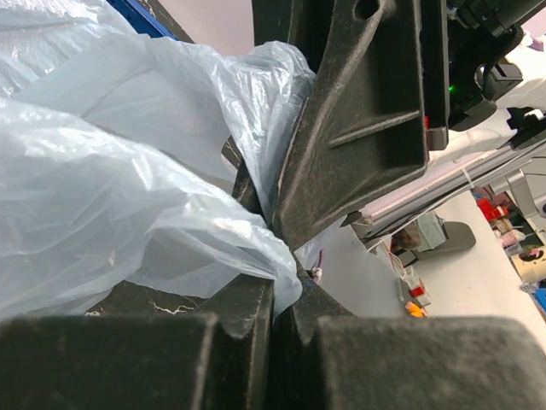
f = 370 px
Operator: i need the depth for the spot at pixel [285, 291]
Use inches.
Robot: 3.7
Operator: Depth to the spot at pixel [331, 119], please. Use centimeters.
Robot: 11.3
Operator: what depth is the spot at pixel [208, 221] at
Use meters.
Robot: 0.105
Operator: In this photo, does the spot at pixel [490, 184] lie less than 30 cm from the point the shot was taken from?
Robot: no
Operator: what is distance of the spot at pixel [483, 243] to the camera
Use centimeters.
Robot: 285.0
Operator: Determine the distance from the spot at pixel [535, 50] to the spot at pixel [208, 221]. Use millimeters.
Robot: 362
